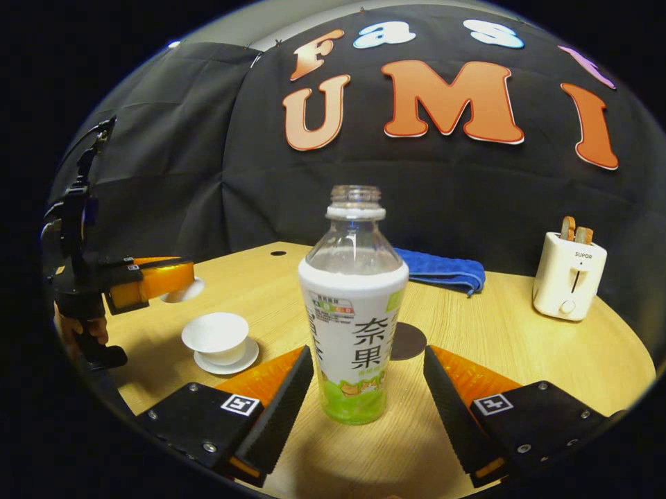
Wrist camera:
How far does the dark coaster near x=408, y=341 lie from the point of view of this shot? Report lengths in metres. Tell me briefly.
Maybe 0.279 m.
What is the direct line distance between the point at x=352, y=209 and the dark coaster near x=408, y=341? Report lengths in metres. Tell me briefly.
Roughly 0.260 m in a straight line.
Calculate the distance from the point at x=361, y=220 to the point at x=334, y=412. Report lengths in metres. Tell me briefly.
0.182 m or so.
